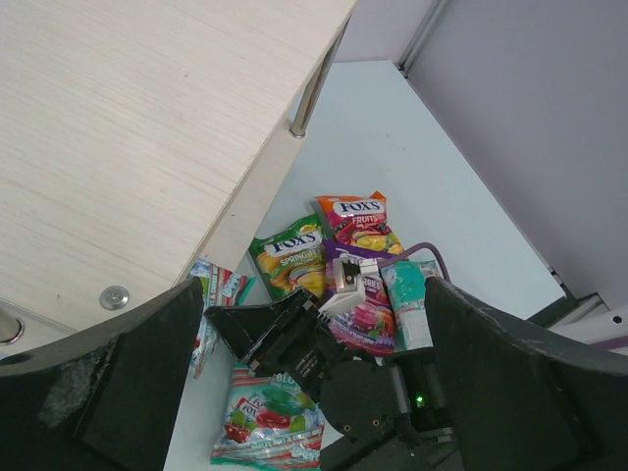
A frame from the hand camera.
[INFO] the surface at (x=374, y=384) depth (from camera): 288 mm.
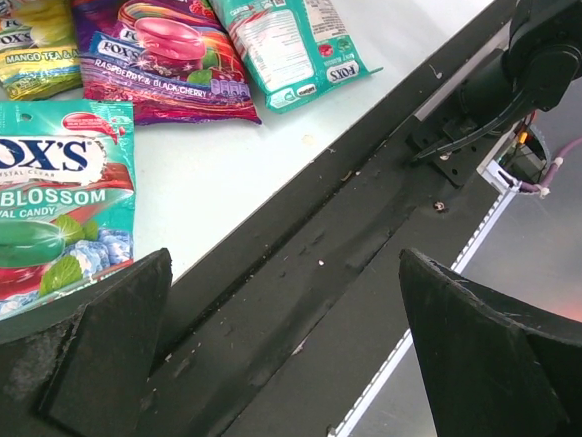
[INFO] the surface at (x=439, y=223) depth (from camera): 355 mm.
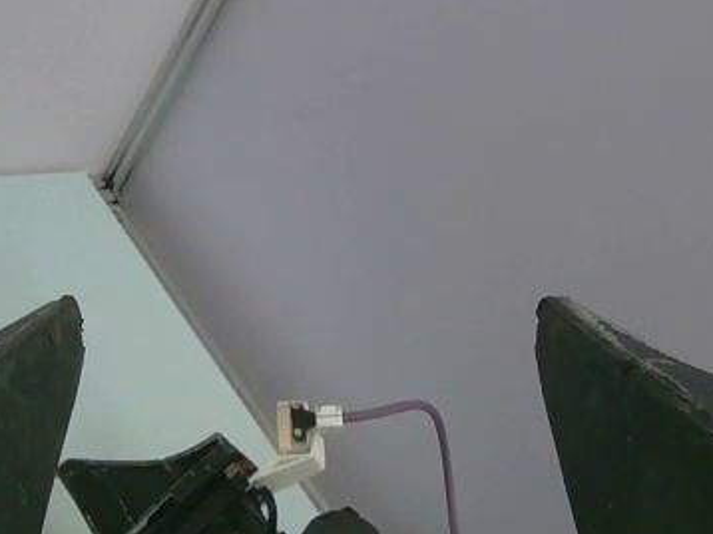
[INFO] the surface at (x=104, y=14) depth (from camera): 901 mm.
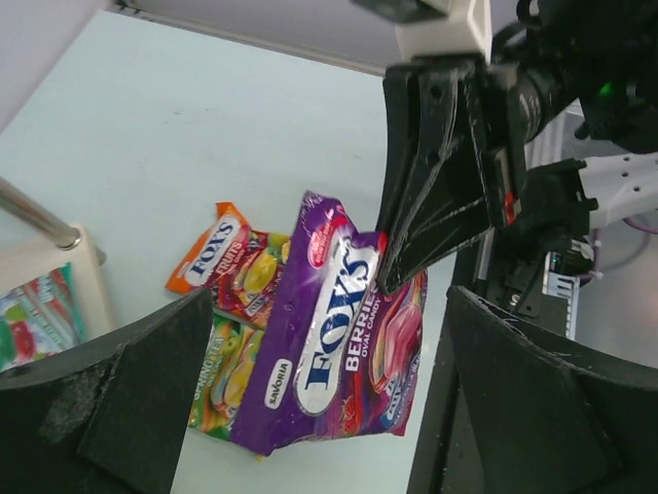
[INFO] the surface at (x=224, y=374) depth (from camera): 453 mm.
